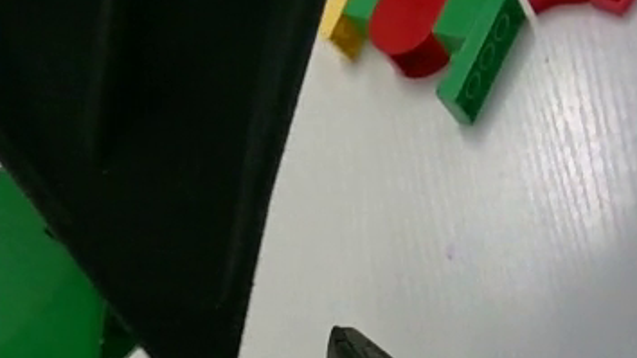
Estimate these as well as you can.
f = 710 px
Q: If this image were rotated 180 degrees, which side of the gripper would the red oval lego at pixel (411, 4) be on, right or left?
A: left
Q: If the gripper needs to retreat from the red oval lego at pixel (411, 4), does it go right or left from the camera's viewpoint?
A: left
